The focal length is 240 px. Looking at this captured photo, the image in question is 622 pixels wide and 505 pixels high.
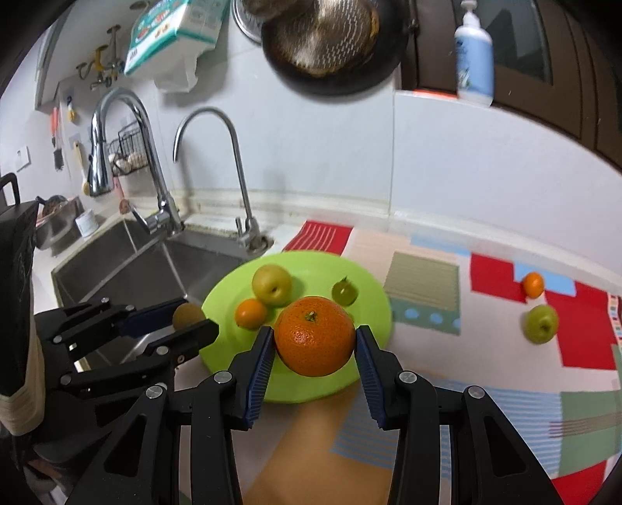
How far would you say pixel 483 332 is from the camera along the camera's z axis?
0.229 metres

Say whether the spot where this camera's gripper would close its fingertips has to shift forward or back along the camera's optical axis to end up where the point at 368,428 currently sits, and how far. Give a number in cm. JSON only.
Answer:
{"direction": "forward", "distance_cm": 3.8}

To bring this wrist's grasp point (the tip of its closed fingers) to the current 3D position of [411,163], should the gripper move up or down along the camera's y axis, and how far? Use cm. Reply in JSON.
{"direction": "up", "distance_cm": 19.4}

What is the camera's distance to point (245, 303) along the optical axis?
0.252 meters

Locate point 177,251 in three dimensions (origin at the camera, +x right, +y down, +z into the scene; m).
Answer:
(-0.300, -0.035, 0.466)

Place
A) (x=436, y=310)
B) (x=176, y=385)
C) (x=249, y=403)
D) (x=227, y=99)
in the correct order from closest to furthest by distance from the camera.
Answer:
1. (x=249, y=403)
2. (x=176, y=385)
3. (x=436, y=310)
4. (x=227, y=99)

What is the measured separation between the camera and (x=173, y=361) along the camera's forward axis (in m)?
0.109

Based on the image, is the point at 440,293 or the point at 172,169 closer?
the point at 440,293

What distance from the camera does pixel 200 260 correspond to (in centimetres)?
43.0

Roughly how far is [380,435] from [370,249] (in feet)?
0.888

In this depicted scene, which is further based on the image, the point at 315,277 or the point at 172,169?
the point at 172,169

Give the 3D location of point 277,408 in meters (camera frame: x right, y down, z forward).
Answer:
(-0.033, 0.127, 0.188)

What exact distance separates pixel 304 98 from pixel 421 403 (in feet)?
1.349

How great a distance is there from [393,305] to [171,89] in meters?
0.595

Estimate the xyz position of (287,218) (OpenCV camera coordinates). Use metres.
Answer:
(-0.052, -0.096, 0.463)

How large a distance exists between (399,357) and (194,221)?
1.791ft

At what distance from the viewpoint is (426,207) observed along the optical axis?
35.0 centimetres

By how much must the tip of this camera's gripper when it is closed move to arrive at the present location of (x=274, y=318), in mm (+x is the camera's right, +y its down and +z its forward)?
(-47, 23, 142)

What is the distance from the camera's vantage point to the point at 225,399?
7.1 centimetres

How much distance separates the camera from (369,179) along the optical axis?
366 mm

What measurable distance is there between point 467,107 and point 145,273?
2.101 feet

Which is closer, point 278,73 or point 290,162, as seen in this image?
point 278,73

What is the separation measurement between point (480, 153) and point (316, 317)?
1.117 ft

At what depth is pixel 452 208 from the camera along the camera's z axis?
33.1 cm

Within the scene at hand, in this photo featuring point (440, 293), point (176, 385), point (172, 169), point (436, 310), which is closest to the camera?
point (176, 385)

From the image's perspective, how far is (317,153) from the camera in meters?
0.376

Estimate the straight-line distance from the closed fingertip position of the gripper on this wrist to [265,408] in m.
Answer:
0.118
